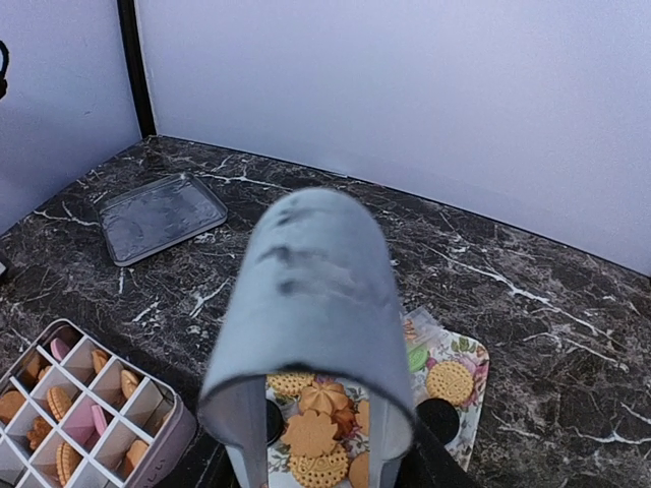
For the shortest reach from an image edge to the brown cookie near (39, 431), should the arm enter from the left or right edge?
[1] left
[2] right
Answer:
[1] left
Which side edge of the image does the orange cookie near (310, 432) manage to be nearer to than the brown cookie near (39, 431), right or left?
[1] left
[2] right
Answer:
[2] right
